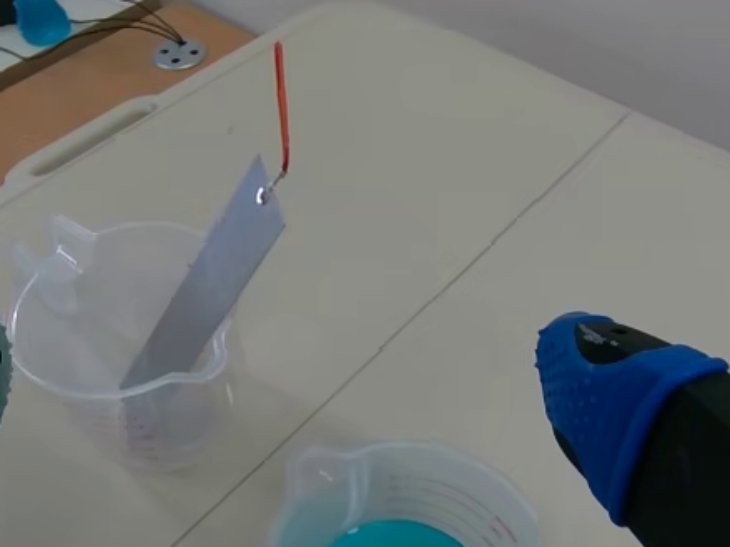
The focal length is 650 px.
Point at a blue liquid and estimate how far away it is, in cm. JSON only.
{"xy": [42, 15], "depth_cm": 89.7}
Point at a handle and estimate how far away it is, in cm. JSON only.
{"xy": [52, 157], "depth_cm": 45.6}
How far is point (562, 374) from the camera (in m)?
0.105
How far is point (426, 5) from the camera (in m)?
0.697
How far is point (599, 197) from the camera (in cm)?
41.2
